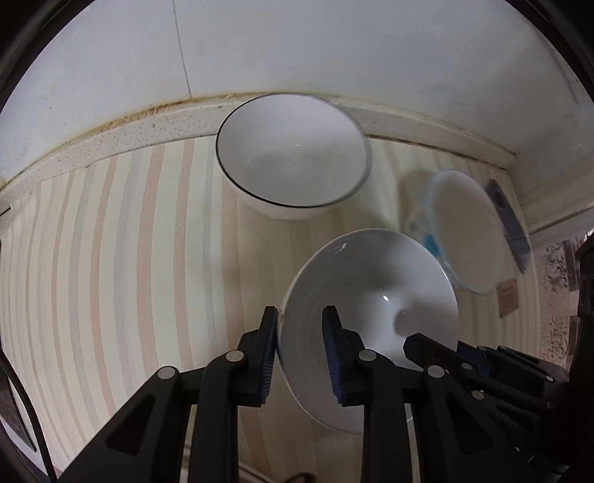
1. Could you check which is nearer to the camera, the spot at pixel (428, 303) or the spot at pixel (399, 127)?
the spot at pixel (428, 303)
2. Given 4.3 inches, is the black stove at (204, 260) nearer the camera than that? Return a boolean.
I can't tell, because I don't see any black stove.
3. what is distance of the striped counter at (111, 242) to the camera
around 6.7 inches
